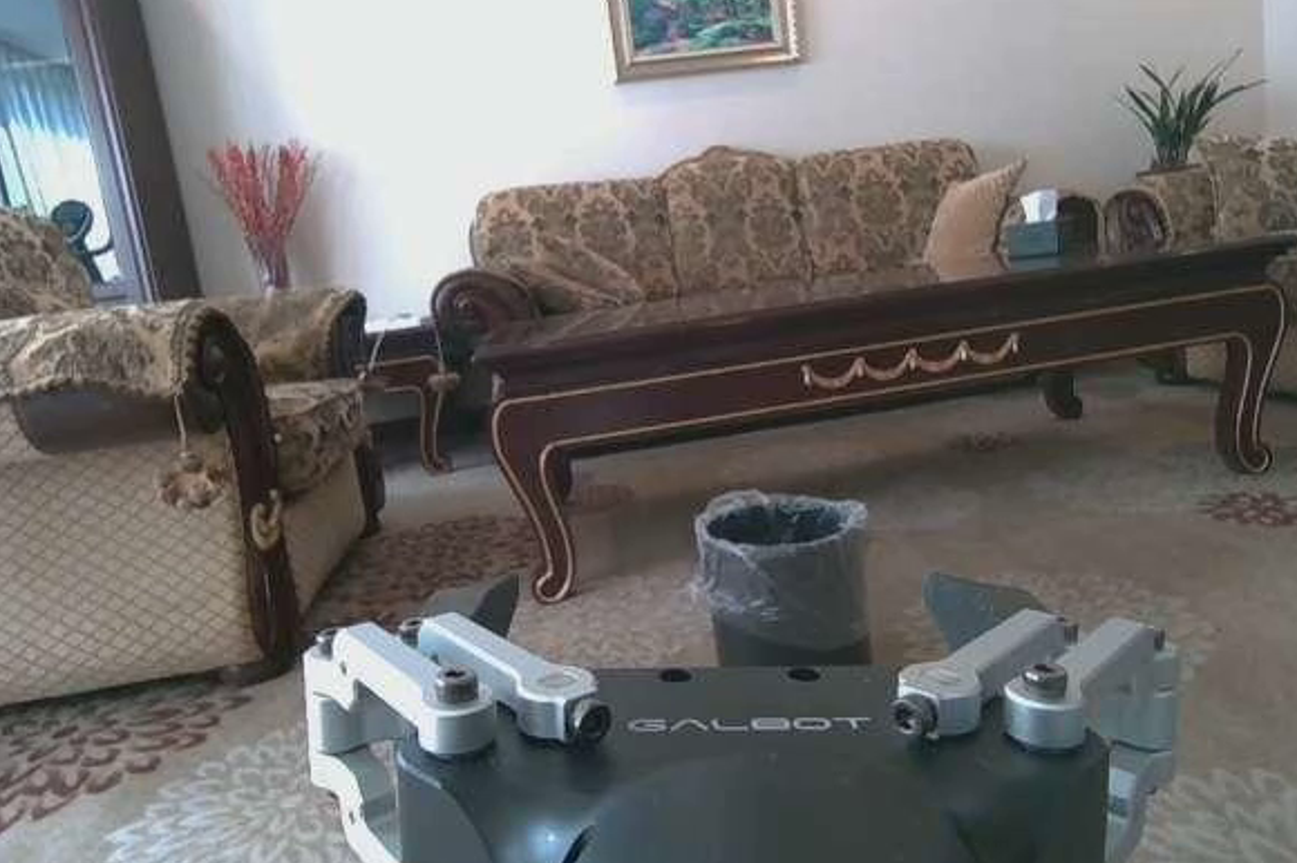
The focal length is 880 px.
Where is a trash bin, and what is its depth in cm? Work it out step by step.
Position in the image: (783, 555)
Edges: (699, 580), (862, 577)
Span in the image = √((862 − 699)² + (580 − 577)²) = 163 px
Real span ≈ 21.3 cm
Distance = focal length × real span / span in the image = 880 × 21.3 / 163 = 115.0 cm
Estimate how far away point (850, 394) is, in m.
1.724
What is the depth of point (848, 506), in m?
1.229
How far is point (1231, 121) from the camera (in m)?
4.036
